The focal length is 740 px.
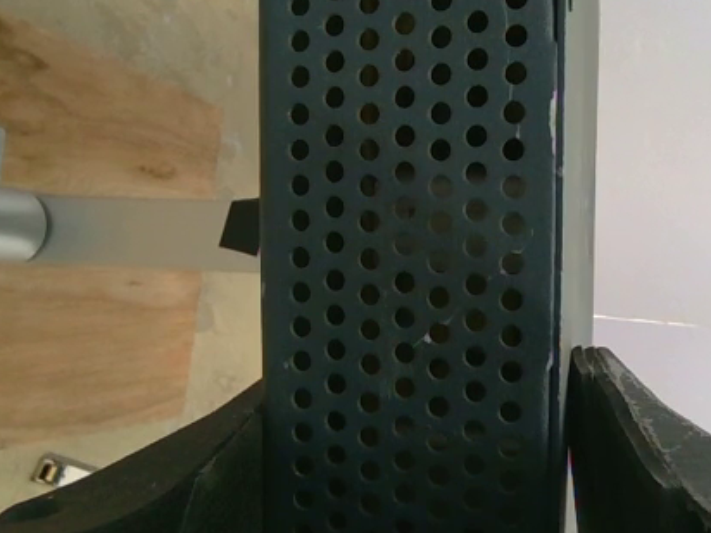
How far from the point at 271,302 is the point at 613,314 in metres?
1.03

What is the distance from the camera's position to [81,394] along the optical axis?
0.47 m

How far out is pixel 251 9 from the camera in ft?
1.94

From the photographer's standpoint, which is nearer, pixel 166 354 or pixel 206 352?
pixel 166 354

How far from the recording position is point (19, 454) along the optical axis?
44.7 centimetres

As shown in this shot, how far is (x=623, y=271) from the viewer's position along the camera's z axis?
3.100ft

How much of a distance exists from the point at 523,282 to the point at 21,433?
16.05 inches

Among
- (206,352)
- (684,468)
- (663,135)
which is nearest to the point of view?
(684,468)

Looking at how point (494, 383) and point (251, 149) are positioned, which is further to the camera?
point (251, 149)

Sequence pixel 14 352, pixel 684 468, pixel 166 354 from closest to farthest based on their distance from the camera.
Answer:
pixel 684 468
pixel 14 352
pixel 166 354

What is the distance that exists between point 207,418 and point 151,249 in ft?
0.79

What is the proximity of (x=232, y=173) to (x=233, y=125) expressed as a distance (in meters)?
0.04

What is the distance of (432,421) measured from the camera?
10.1 centimetres

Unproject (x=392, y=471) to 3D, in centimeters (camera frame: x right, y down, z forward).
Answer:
(0.5, 2.8, 10.4)

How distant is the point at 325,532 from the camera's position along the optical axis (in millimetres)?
109

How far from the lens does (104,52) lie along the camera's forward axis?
18.39 inches

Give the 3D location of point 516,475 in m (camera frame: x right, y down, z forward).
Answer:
(0.022, 0.028, 0.098)

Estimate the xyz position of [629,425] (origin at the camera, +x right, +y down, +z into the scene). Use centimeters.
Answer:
(3.8, 2.2, 9.8)

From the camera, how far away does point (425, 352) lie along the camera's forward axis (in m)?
0.10

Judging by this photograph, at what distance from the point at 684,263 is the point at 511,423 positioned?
2.898ft

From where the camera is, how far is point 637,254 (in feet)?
2.94

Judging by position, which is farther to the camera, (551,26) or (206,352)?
(206,352)

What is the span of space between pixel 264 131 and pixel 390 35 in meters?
0.02
